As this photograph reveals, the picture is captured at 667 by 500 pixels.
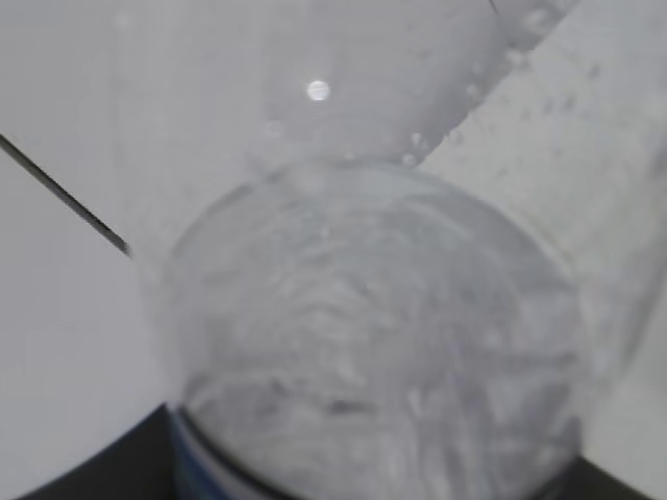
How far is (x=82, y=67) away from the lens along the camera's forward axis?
386 mm

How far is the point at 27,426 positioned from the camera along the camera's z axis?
1.331 ft

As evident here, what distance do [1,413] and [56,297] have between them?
97 millimetres

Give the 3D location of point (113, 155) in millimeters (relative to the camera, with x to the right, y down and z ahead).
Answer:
(-173, -62, 399)

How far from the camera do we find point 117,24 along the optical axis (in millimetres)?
391

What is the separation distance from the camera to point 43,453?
414mm

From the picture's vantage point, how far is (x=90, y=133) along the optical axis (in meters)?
0.394

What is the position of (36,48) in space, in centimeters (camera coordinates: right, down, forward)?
(-21.5, -13.4, 36.9)

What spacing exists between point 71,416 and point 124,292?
10.9 centimetres

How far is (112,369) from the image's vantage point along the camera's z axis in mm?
431

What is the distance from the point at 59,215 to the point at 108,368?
0.133 m

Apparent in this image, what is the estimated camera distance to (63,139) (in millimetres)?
386

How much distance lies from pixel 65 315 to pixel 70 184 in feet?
0.338

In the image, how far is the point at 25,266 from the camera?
0.387m

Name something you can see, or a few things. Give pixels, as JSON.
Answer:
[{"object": "wet bottle", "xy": [374, 344]}]
